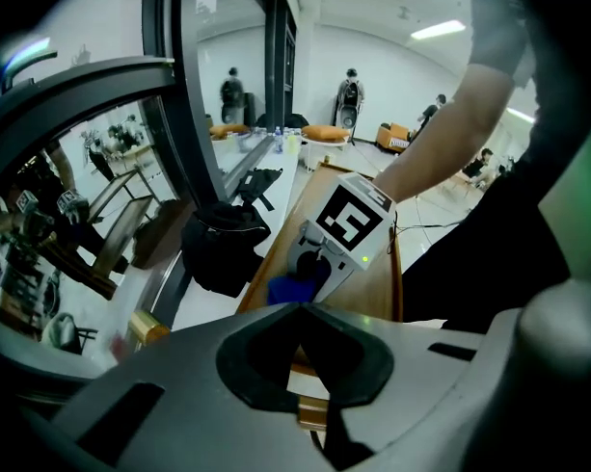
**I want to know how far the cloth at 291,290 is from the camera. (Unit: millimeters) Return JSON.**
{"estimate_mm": 201}

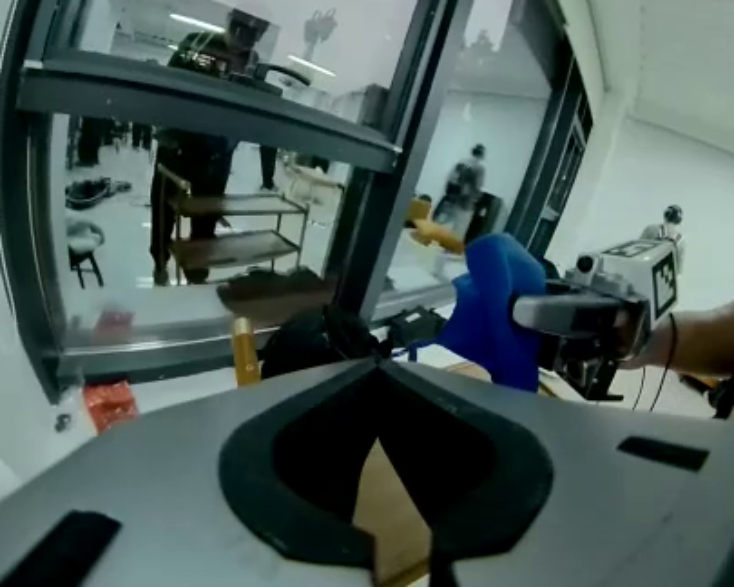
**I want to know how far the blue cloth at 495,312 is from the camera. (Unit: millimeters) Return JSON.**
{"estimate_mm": 210}

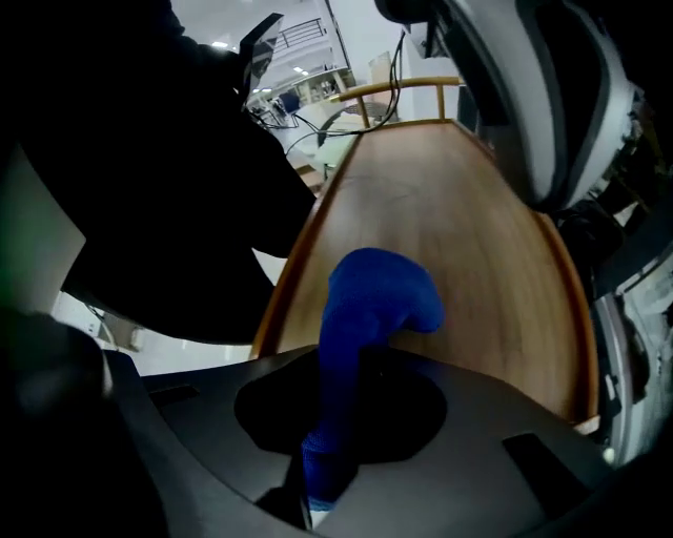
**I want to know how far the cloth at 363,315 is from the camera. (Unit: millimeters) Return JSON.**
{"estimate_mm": 85}

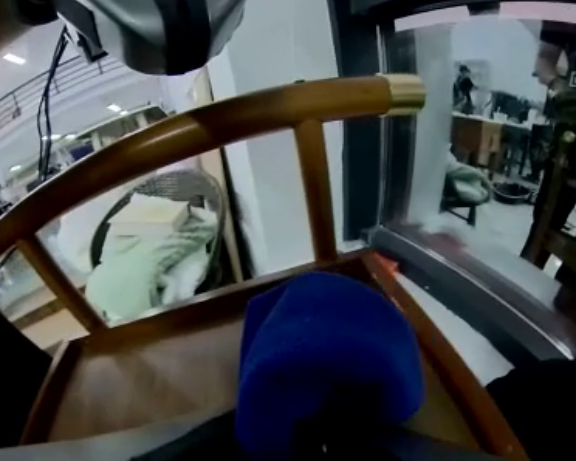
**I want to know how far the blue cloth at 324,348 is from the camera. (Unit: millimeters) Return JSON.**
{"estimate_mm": 71}

